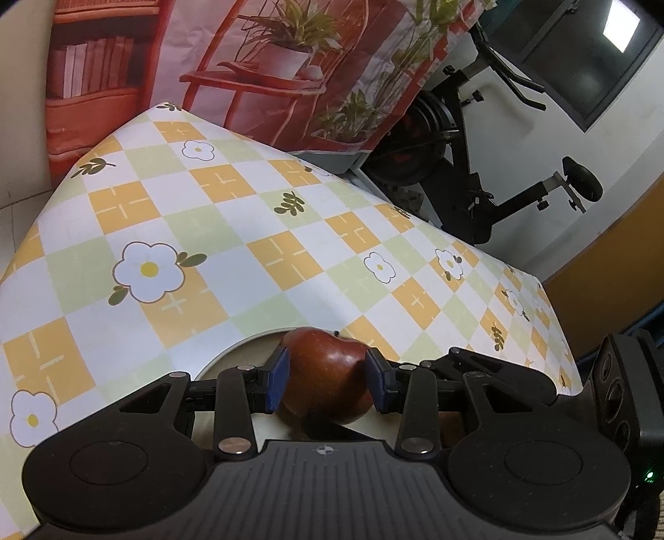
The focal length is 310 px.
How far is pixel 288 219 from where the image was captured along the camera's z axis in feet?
1.022

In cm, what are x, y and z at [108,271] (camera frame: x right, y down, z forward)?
(-15.8, -0.7, 18.5)

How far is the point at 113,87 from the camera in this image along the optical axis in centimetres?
36.9

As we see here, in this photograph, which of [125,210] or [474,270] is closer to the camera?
[125,210]

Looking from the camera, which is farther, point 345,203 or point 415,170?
point 415,170

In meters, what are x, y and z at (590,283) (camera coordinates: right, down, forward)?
(0.859, 0.011, 0.734)

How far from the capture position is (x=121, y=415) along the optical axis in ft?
0.202

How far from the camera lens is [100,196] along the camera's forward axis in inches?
8.33

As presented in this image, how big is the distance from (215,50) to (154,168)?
0.409 meters

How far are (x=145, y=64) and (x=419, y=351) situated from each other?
62.2 centimetres

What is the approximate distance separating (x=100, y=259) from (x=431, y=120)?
133.5 centimetres

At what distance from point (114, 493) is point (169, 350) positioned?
0.156 metres

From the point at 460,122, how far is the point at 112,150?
1.284 m

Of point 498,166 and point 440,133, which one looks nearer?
point 440,133

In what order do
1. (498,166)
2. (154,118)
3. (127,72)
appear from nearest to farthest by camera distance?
(154,118) → (127,72) → (498,166)

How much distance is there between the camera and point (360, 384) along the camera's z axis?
14.4cm

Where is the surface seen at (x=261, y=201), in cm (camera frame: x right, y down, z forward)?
(-6.7, -8.1, 30.8)

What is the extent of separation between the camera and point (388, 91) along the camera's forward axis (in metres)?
0.959

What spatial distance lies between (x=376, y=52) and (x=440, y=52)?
37.7cm

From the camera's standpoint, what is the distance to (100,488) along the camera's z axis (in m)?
0.038

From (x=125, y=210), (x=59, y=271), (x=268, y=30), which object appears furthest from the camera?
(x=268, y=30)

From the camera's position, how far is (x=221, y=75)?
1.762 feet

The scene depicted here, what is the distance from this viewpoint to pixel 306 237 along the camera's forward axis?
0.310m
